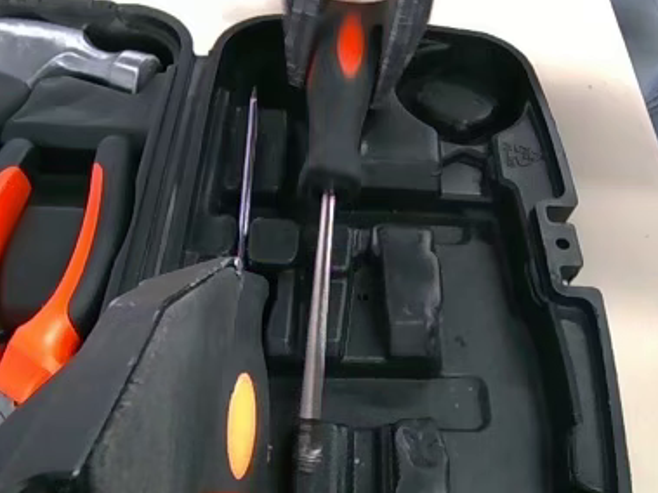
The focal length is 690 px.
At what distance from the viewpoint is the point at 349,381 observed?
22.3cm

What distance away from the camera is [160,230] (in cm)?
23.6

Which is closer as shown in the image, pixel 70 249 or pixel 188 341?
pixel 188 341

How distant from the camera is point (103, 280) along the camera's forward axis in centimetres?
22.5

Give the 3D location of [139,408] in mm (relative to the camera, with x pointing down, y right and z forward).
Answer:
(16, -18, 70)

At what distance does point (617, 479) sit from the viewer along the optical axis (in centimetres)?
18.4

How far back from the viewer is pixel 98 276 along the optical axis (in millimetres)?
224

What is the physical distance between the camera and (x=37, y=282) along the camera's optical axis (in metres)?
0.23

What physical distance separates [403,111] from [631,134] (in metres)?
0.12

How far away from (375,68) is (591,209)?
0.11 m

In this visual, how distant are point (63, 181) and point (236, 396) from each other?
0.12 meters

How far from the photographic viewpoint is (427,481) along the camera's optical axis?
0.19 metres

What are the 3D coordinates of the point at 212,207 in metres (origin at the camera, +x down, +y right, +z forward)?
(-0.014, -0.040, 0.251)

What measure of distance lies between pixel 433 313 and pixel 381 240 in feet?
0.11

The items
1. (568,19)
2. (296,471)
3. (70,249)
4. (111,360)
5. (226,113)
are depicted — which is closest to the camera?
(111,360)

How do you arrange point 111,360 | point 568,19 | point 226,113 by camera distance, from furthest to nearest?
point 568,19, point 226,113, point 111,360

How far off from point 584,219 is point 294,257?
0.415 ft

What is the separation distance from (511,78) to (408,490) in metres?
0.19

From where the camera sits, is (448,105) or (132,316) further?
(448,105)

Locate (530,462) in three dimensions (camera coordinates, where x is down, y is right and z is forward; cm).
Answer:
(6.7, 6.2, 20.6)

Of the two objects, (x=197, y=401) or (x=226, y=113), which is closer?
(x=197, y=401)

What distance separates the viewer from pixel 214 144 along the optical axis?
0.870 ft

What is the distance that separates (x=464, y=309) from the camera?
241 millimetres
